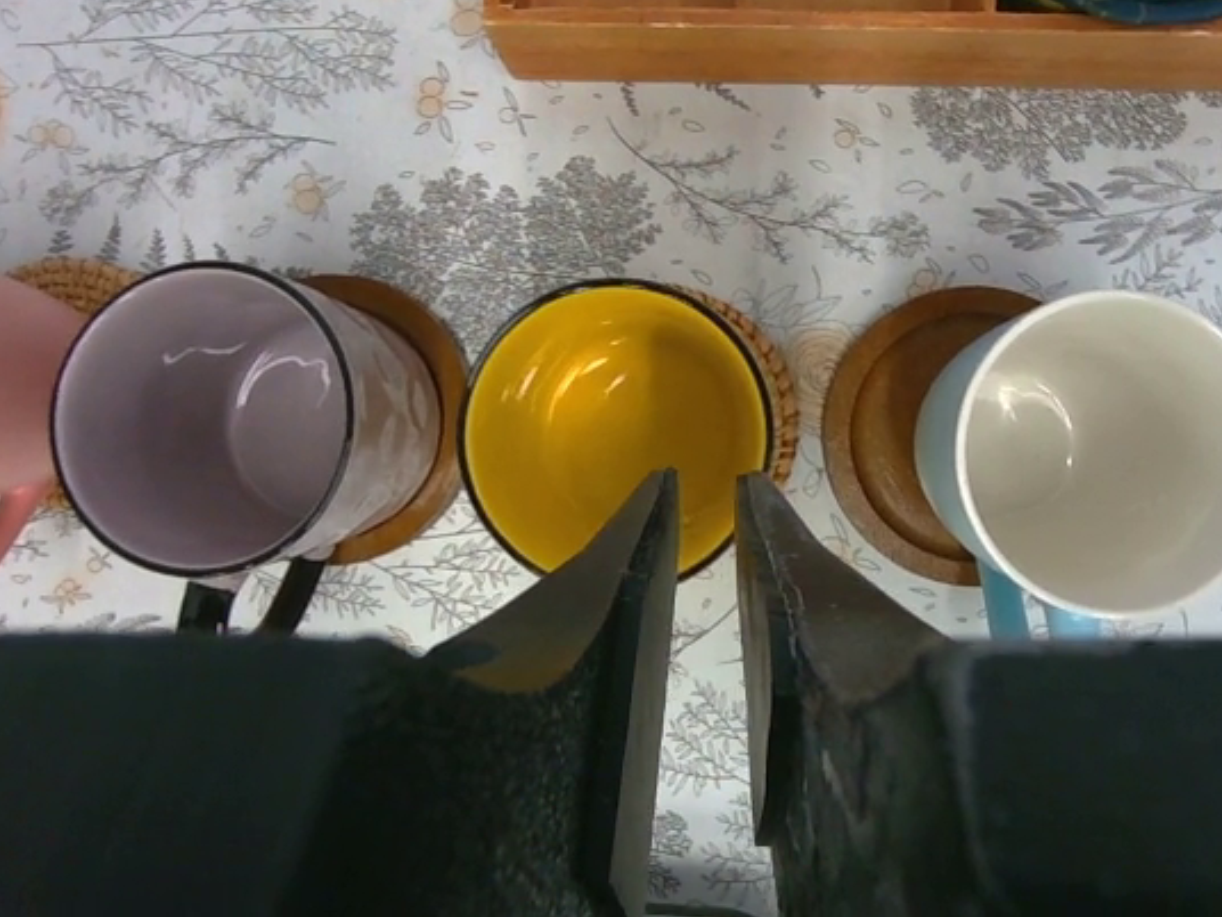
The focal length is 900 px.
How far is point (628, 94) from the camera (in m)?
0.348
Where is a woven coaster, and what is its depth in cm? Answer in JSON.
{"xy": [80, 281], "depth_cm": 34.3}
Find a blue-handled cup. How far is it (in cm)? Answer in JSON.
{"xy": [1095, 441], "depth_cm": 31.1}
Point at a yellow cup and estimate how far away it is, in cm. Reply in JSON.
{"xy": [614, 382], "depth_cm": 33.0}
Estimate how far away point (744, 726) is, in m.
0.332
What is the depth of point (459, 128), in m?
0.350
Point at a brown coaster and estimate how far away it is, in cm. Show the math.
Pixel: (888, 372)
Endpoints: (887, 555), (945, 290)
Size in the image = √((945 − 887)² + (555 − 290)²) = 271 px
Actual size ≈ 10.0 cm
Depth = focal length × actual size ÷ size in the image = 900 × 10.0 ÷ 271 = 33.2 cm
